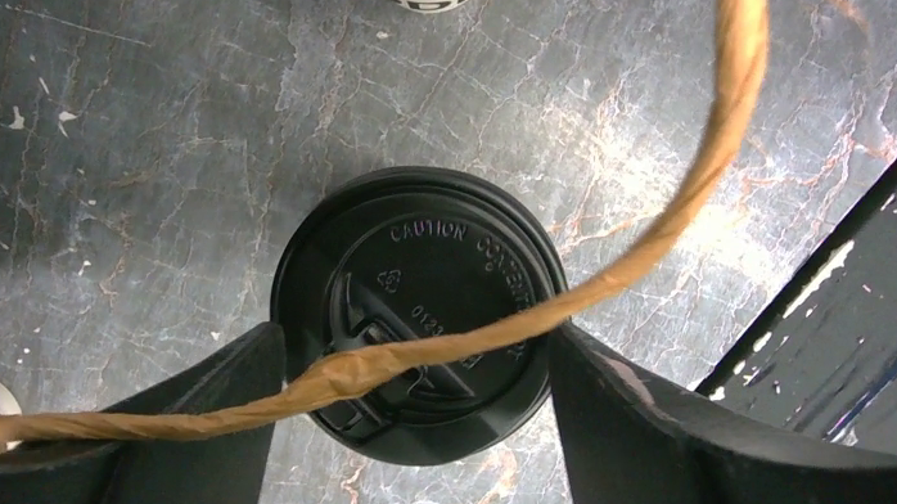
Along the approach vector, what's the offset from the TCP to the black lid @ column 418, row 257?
About 18 millimetres.
